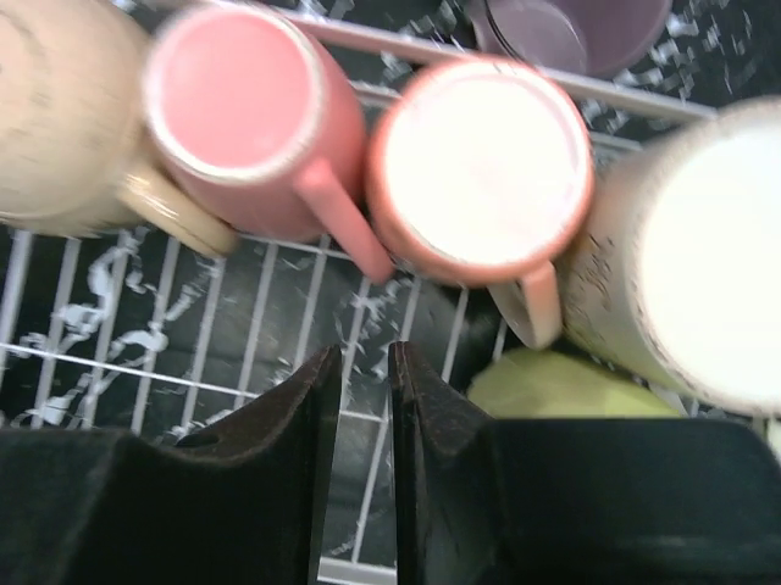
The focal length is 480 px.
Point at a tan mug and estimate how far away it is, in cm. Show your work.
Position in the image: (671, 279)
Endpoints: (670, 134), (670, 388)
Size in pixels = 388 - 134 = 254 px
Physical size ~ 8.4 cm
Distance = focal length * physical size / size in pixels = 480 * 8.4 / 254 = 15.9 cm
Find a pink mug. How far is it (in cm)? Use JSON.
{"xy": [256, 122], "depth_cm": 15.0}
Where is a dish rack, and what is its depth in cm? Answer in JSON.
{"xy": [356, 37], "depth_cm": 19.2}
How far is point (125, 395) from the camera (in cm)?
30.0
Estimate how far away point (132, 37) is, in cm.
18.2
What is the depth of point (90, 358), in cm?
29.8
